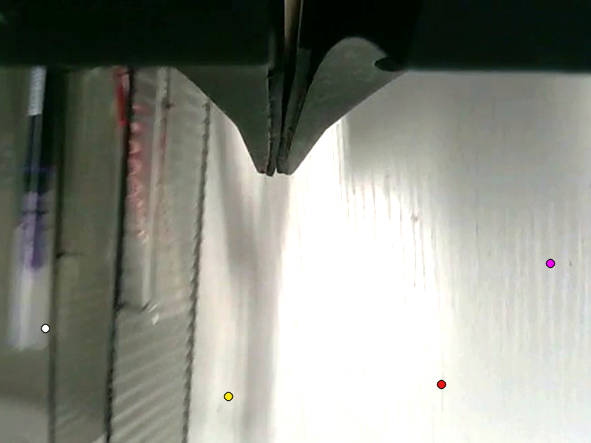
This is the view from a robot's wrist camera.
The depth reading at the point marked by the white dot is 19.2 cm.
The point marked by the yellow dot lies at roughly 23.7 cm from the camera.
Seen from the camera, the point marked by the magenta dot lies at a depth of 20.6 cm.
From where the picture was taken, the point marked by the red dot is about 21.6 cm away.
